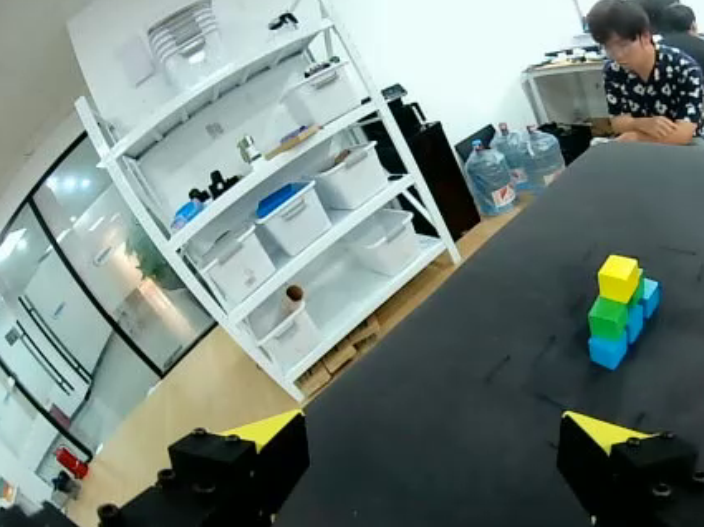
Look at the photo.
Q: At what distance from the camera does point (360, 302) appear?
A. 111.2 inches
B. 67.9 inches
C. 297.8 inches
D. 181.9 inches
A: B
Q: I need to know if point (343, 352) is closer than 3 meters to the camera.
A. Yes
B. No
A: A
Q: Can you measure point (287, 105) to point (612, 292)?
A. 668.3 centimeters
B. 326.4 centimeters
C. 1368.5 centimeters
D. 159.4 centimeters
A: D
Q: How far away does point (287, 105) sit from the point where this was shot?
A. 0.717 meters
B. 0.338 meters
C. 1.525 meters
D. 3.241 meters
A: C
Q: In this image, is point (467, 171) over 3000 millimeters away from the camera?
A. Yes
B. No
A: B
